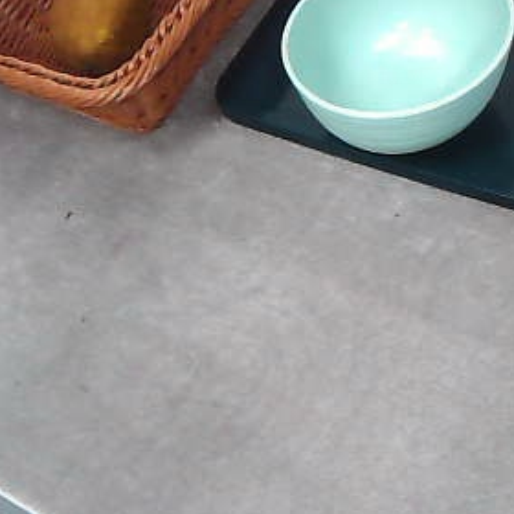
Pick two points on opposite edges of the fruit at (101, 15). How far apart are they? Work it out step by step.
Physical span ≈ 6.0 cm
Opposite edges: (48, 15), (149, 15)
Span in pixels = 149 - 48 = 101 px
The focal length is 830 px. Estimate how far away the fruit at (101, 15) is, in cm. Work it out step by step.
Distance from the camera = focal length · physical span / span in pixels = 830 · 6.0 / 101 = 49.3 cm
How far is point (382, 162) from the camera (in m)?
0.458
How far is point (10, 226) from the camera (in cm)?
49.8
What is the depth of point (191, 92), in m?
0.519
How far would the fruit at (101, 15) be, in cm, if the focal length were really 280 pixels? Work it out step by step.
Distance from the camera = focal length · physical span / span in pixels = 280 · 6.0 / 101 = 16.6 cm
